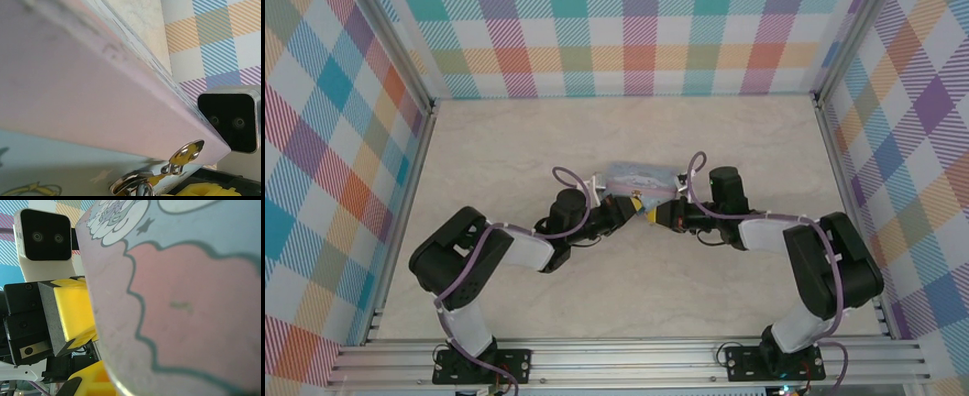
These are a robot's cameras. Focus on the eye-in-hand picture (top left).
Find the depth of the tin at (41,93). Answer in a sentence. -> The picture puts the tin at (41,93) at a depth of 4.4 cm.
The point at (119,183) is how far from the camera? Answer in a sentence. -> The picture puts the point at (119,183) at a depth of 8.3 cm.
Can you tell how far the point at (130,165) is from the camera? Answer in a sentence. -> In camera coordinates, the point at (130,165) has a depth of 7.8 cm.
please estimate depth for the point at (234,170)
Answer in a sentence. -> The point at (234,170) has a depth from the camera of 17.5 cm.
Determine whether the point at (46,43) is positioned at a distance of less than 7 cm from the camera. Reply YES or NO. -> YES
Need depth of the point at (236,151) from the camera. Answer in a sentence. -> Seen from the camera, the point at (236,151) lies at a depth of 16.2 cm.
